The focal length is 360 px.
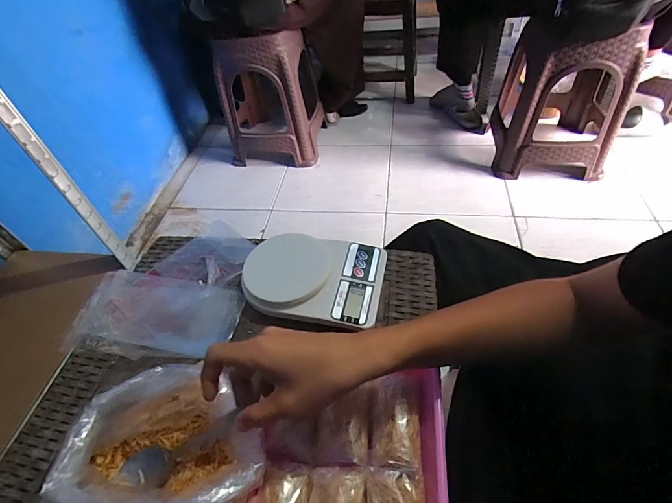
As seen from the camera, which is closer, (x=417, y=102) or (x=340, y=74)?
(x=340, y=74)

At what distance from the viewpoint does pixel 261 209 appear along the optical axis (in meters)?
1.265

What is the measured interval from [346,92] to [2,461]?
151.1 cm

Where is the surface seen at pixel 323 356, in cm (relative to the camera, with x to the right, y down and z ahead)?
(-1.0, 8.1, 28.2)

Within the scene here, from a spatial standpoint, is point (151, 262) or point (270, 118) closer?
point (151, 262)

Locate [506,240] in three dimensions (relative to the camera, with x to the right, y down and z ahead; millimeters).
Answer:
(535, -34, 1144)

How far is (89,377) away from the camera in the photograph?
0.438m

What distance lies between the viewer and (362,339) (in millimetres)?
293

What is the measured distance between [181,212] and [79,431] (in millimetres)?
1075

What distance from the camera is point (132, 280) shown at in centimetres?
51.6

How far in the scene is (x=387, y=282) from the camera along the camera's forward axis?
490mm

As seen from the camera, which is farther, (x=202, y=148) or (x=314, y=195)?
(x=202, y=148)

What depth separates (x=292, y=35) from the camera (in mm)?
1143

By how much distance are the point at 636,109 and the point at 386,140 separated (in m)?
0.893

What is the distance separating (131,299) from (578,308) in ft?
1.720

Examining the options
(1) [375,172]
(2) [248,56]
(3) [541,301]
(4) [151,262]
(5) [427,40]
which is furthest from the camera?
(5) [427,40]

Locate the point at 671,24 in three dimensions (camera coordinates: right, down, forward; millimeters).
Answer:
(1067, -721, 1158)

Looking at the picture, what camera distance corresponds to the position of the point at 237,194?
1321 millimetres

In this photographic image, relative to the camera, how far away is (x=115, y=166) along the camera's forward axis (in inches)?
45.09

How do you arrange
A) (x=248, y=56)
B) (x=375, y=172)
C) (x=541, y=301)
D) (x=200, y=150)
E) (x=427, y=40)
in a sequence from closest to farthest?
(x=541, y=301) → (x=248, y=56) → (x=375, y=172) → (x=200, y=150) → (x=427, y=40)

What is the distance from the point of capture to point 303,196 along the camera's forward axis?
125.3 centimetres

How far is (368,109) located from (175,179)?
86.0cm

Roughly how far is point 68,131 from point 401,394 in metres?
1.108
